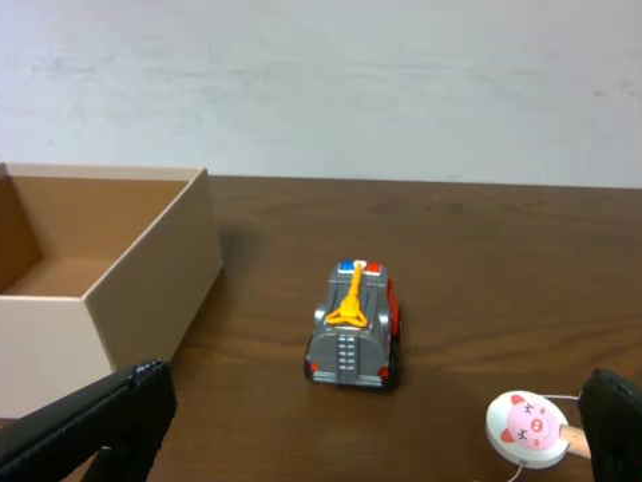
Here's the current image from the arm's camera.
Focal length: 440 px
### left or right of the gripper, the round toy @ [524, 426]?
right

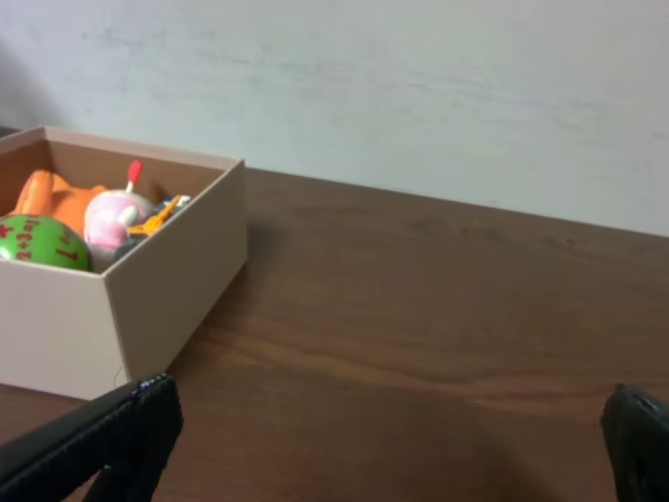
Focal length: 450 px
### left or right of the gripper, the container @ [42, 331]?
left

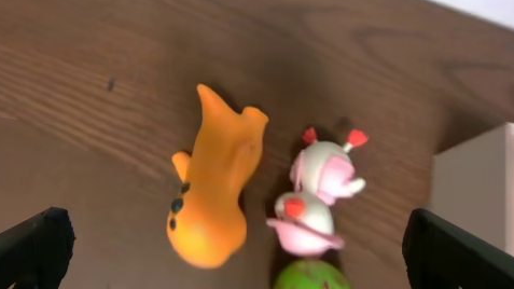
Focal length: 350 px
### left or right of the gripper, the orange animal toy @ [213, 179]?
left

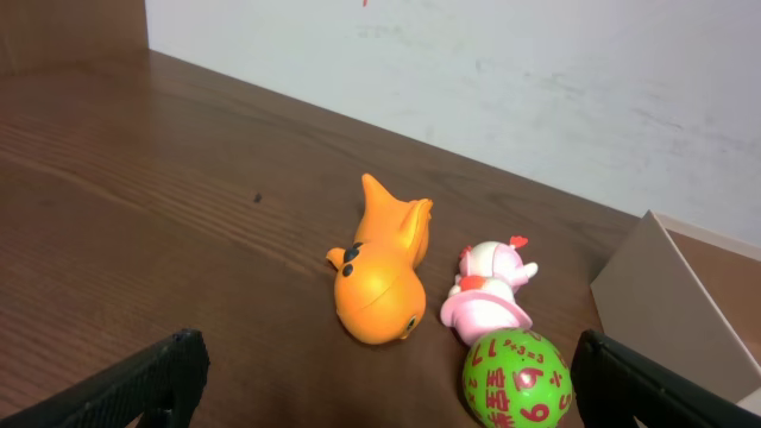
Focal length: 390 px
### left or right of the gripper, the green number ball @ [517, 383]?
right

